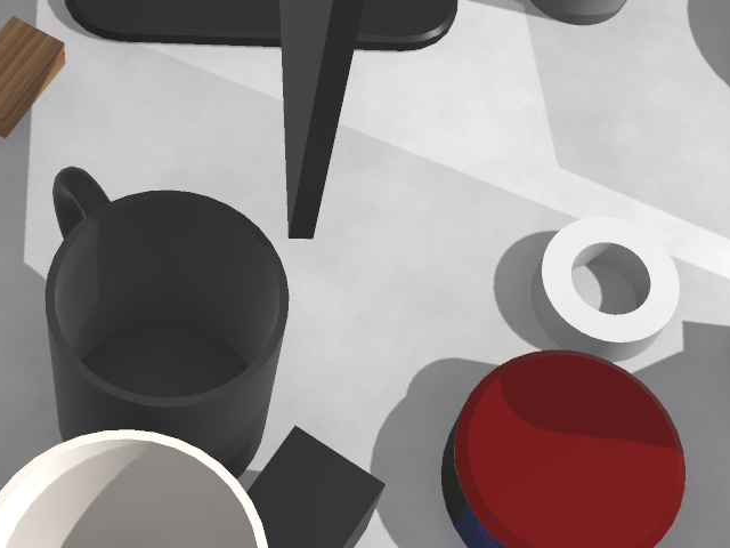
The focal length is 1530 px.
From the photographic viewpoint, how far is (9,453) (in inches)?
21.76

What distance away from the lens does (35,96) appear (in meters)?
0.62

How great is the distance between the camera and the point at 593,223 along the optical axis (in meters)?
0.61

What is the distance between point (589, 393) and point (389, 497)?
0.272 feet

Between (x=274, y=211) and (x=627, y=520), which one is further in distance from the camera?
(x=274, y=211)

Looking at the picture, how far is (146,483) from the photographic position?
48.2 centimetres

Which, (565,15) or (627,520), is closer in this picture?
(627,520)

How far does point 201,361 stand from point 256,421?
60mm

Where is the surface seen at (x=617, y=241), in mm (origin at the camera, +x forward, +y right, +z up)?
(607, 100, 13)

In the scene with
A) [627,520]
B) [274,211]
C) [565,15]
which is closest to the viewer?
[627,520]

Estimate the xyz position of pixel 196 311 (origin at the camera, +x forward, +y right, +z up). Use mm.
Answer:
(571, -63, -14)

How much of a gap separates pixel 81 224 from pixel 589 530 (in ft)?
0.67

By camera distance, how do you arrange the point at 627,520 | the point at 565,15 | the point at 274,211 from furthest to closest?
the point at 565,15 > the point at 274,211 > the point at 627,520

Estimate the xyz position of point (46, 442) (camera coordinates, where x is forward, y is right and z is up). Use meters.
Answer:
(0.556, -0.116, -0.061)

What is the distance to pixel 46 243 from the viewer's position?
0.59 metres

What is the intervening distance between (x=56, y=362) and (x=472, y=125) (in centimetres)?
23.3

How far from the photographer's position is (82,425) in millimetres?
505

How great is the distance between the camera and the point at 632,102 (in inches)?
26.11

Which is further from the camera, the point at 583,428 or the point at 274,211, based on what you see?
the point at 274,211

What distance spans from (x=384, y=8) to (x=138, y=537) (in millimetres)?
262

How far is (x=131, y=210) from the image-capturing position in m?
0.50

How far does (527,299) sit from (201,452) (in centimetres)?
19.4

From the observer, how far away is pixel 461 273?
612 mm
